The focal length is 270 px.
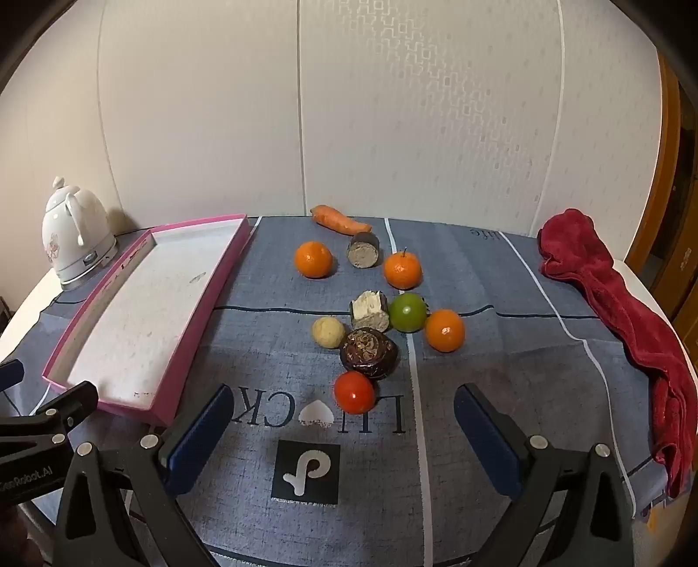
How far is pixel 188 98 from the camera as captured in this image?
10.44 inches

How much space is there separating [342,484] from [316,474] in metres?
0.018

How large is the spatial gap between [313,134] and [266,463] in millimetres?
382

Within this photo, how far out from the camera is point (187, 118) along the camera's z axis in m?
0.288

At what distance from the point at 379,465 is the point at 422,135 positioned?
0.384 meters

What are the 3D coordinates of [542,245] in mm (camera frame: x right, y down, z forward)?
(319, -94, 336)

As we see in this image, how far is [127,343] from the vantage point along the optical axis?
213 millimetres

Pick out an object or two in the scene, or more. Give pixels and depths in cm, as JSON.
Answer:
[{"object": "green fruit", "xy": [408, 312], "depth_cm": 21.4}, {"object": "pale yellow ball", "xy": [327, 331], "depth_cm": 20.8}, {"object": "red tomato", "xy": [354, 391], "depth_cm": 16.7}, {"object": "dark brown fruit", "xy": [368, 352], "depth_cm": 19.2}, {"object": "carrot", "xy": [340, 222], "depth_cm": 35.2}]

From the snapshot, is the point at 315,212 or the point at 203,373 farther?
the point at 315,212

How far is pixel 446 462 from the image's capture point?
5.74 inches

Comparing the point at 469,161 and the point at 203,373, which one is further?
the point at 469,161

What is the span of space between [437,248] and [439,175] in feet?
0.388

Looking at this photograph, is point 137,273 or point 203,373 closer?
point 203,373

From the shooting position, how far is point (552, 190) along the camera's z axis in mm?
327

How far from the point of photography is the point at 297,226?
383 mm

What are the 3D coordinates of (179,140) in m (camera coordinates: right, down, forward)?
(-0.264, -0.264, 0.312)

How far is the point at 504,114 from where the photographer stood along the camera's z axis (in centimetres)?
26.2

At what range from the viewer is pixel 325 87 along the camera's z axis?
0.270 meters
